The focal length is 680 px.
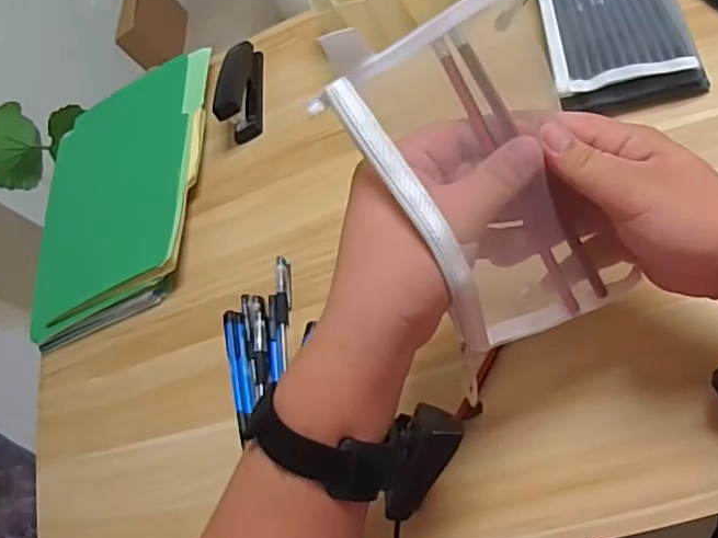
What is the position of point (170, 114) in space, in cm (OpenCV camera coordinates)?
(-21.9, -17.3, 73.6)

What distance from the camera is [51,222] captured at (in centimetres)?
78.8

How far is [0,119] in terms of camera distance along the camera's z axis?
1.270m

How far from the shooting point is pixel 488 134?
0.364m

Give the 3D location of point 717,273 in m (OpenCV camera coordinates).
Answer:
(0.182, 0.001, 0.310)

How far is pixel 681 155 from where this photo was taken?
1.035 ft

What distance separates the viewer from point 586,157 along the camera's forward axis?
34.1cm

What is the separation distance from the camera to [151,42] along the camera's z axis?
173.9 cm

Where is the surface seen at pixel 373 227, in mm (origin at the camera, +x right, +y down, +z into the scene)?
(7, -21, 341)

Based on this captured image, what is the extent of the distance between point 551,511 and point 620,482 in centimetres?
5.0

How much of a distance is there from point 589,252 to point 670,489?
0.163 m

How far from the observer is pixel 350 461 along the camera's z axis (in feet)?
1.134

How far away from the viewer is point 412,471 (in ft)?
1.233

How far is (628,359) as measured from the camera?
42.4cm
